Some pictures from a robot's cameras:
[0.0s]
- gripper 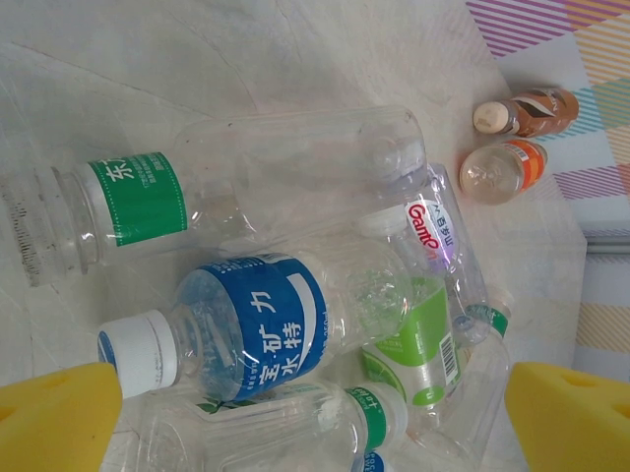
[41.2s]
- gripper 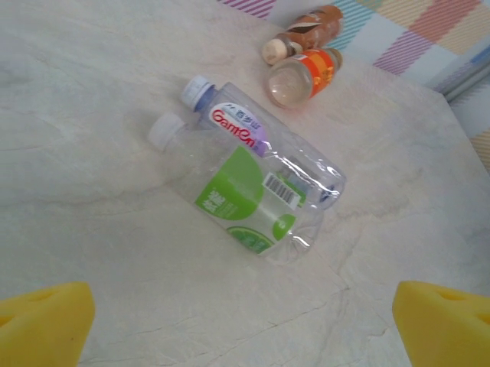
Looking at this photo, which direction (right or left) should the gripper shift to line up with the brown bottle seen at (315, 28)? right
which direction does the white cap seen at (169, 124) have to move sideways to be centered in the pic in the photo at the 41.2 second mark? right
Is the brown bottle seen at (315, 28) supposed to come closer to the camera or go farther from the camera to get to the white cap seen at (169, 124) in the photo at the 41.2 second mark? closer
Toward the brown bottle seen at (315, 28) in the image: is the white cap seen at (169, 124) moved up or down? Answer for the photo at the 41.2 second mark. up
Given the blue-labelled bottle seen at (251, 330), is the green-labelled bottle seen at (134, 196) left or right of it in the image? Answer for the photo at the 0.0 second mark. left
